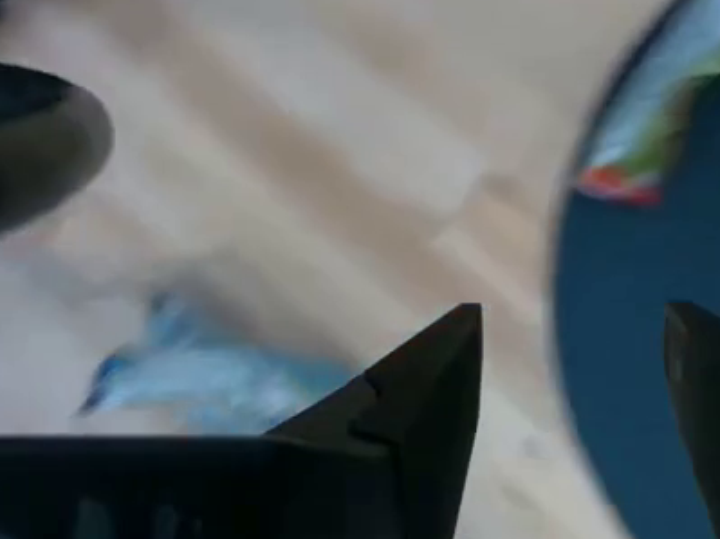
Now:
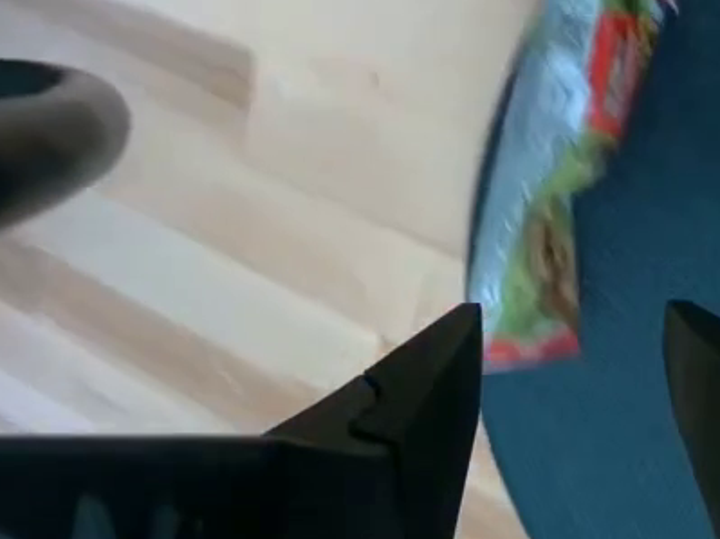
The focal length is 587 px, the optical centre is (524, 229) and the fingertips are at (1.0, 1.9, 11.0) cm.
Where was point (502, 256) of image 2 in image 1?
[644, 105]
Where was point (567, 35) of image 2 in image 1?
out of view
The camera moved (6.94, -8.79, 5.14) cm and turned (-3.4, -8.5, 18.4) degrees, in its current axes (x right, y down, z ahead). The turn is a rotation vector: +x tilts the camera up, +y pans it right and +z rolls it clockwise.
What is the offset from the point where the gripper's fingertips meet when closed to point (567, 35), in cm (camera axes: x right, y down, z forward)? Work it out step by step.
Same point in image 1: out of view, so can't triangulate
Estimated depth: about 15.4 cm
Right of the camera = (x - centre x) * depth / focal length = (567 - 524) * 15.4 / 587 = 1.1 cm
Down from the camera = (y - centre y) * depth / focal length = (35 - 229) * 15.4 / 587 = -5.1 cm
Offset = (right, down, depth) - fingertips = (1.1, -5.1, 15.4) - (1.0, 1.9, 11.0) = (0.1, -7.0, 4.4) cm
Between the fingers? no
